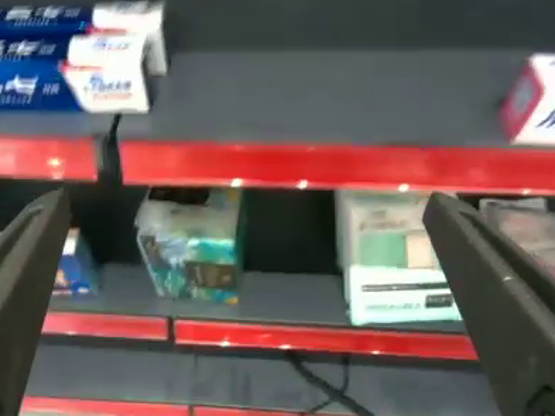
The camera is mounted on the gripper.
Input: Give an estimate of the distance between the point at (54,391) and the point at (144,127).
A. 535 millimetres
B. 814 millimetres
C. 1887 millimetres
D. 1240 millimetres
Output: B
Input: Could you estimate how far the point at (446,110) is from the camera?
A. 809 millimetres
B. 448 millimetres
Output: B
Input: how far away is the point at (383,367) from the point at (48,164)
A. 3187 millimetres
B. 482 millimetres
C. 904 millimetres
D. 1698 millimetres
Output: C
Input: Can you tell me which is farther away, the point at (349,133) or the point at (326,320)?
A. the point at (326,320)
B. the point at (349,133)
Output: A
Input: Estimate the distance that separates the point at (446,110) and the point at (326,320).
A. 722 millimetres
B. 402 millimetres
C. 1297 millimetres
D. 2329 millimetres
Output: B
Input: How far into the scene is the point at (54,391), counting from the camera?
A. 1802 millimetres
B. 512 millimetres
C. 960 millimetres
Output: C
